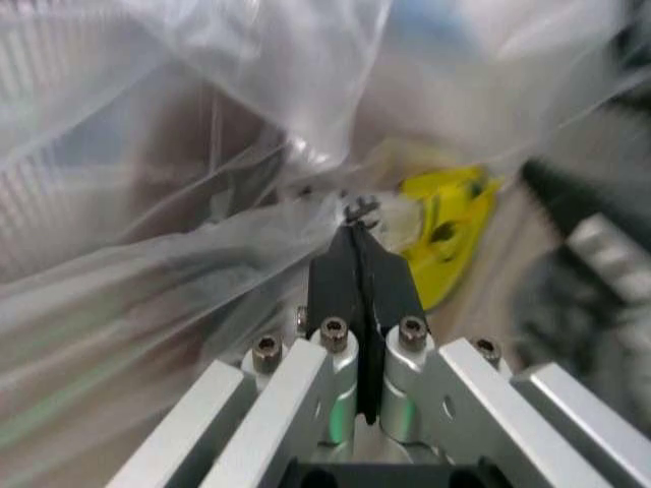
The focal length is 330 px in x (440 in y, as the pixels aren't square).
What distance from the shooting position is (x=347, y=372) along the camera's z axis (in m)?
0.087

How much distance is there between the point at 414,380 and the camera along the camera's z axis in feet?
0.280

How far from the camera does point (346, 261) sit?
12.0 centimetres

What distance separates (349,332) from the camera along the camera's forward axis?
9.2cm

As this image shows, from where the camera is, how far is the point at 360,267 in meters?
0.116

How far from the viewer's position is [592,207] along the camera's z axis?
0.134 metres

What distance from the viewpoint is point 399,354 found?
0.086 m
